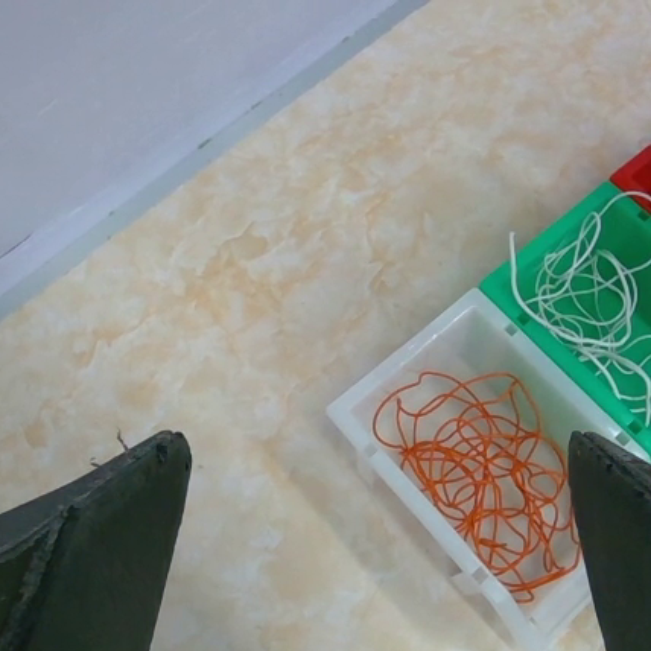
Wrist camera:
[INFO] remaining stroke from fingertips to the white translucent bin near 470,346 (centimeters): 19.5
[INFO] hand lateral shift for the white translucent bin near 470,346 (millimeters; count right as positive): 59
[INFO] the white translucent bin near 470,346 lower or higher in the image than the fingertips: higher
